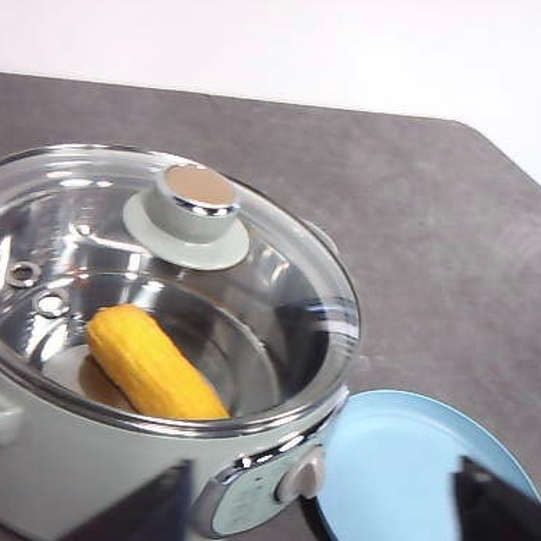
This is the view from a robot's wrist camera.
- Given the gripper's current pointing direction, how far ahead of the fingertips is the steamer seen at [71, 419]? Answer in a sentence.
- The fingertips would draw level with the steamer seen at [71, 419] after a forward move of 5.8 inches.
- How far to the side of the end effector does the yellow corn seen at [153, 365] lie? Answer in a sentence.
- Lining my fingers up with the yellow corn seen at [153, 365] takes a sideways move of 4.0 inches left.
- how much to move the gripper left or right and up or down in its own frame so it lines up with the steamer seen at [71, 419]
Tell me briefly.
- Go 4.4 inches left and 2.4 inches down.
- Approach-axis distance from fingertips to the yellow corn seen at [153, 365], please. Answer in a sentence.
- The yellow corn seen at [153, 365] lies ahead of the gripper tips, along the gripper axis, by 9.8 inches.
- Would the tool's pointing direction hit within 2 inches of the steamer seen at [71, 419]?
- No
